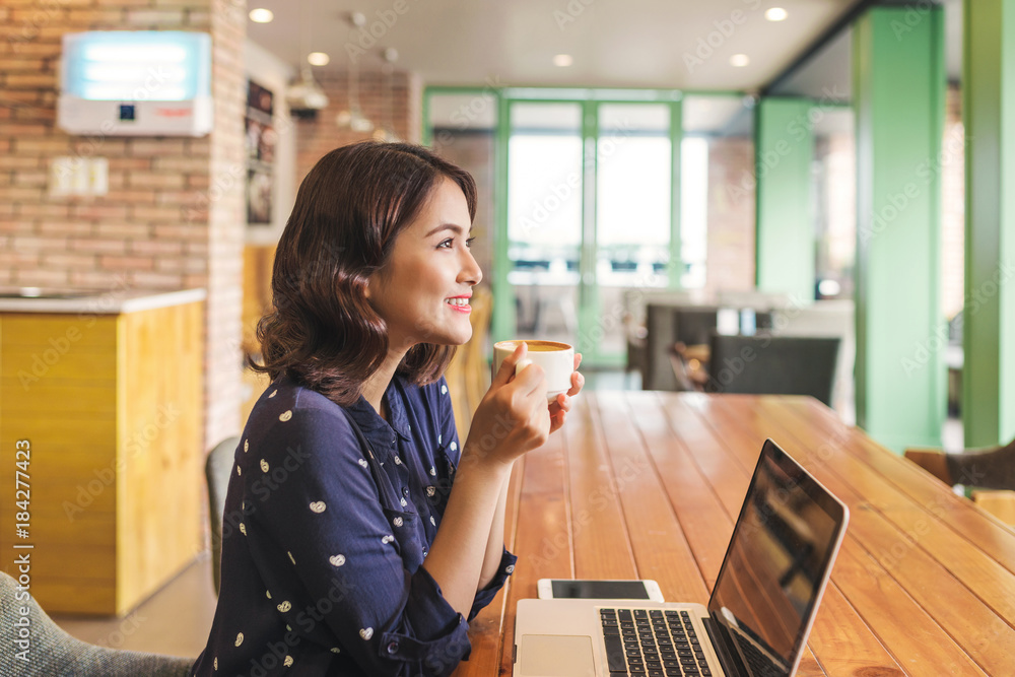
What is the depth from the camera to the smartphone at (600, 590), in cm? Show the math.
Edge pixels: (537, 587), (660, 591)
Physical size across the view ≈ 17.6 cm
Size in pixels = √((660 - 537)² + (591 - 587)²) = 123 px
Focal length ≈ 780 px
Depth = focal length · physical size / size in pixels = 780 · 17.6 / 123 = 111.6 cm
